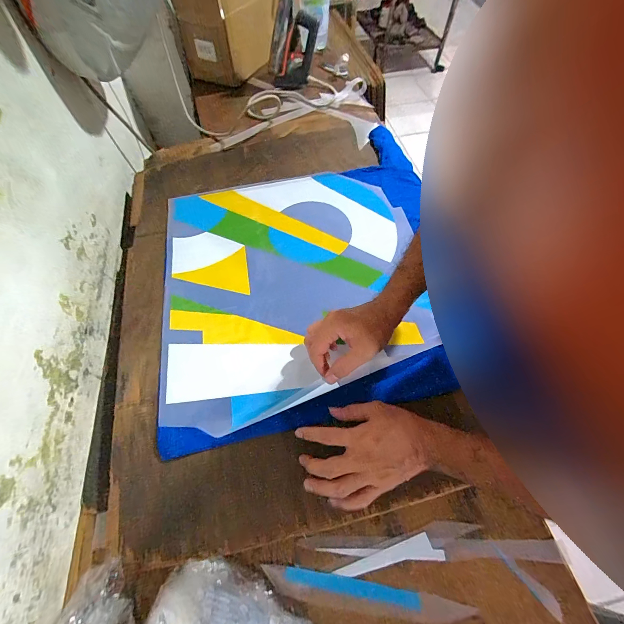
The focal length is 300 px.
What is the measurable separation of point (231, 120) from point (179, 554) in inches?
40.90

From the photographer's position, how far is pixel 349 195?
64.6 cm

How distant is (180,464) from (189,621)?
16.5cm

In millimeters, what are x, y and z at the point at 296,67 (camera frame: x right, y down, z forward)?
(-44, -690, 853)

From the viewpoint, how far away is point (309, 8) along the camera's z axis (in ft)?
2.976

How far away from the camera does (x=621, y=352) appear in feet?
1.172

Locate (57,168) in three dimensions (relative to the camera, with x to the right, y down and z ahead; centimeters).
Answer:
(-42.9, -24.2, 50.9)

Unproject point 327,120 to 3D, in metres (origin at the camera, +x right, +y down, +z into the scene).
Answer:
(0.040, -0.497, 0.785)

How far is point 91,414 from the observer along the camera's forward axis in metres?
0.479

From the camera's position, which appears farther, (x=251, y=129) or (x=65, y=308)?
(x=251, y=129)

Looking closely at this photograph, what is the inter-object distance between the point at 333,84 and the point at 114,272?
2.624 ft

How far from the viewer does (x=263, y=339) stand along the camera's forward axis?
48.7 cm

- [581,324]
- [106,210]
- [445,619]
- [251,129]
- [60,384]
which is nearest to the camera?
[445,619]

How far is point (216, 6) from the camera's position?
2.505 feet

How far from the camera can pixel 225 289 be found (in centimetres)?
54.1

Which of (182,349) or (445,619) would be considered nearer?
(445,619)

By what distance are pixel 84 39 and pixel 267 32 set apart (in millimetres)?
612

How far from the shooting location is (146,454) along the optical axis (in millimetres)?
426

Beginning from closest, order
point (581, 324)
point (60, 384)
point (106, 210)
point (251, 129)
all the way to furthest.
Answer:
point (581, 324) → point (60, 384) → point (106, 210) → point (251, 129)

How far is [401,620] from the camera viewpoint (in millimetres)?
341

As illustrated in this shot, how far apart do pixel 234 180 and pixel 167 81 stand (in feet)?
1.588

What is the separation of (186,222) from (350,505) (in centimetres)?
57.6
